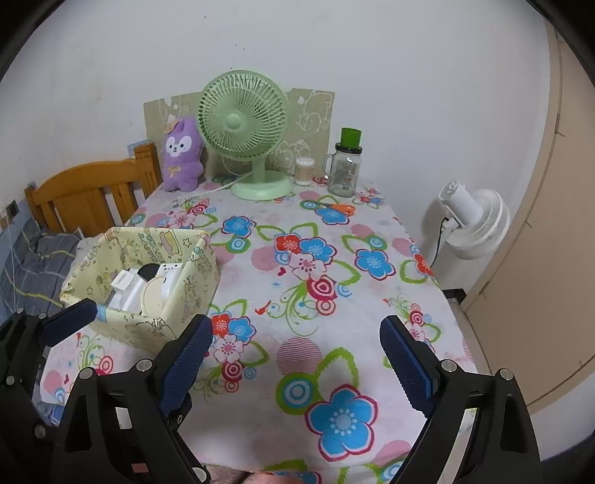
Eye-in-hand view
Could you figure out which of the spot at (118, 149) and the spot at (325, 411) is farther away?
The spot at (118, 149).

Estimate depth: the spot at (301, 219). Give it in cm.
51.3 cm.

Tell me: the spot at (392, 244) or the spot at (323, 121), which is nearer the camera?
The spot at (392, 244).

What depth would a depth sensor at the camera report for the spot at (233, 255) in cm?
40.7 cm.

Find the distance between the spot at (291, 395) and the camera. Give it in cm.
23.2 cm.

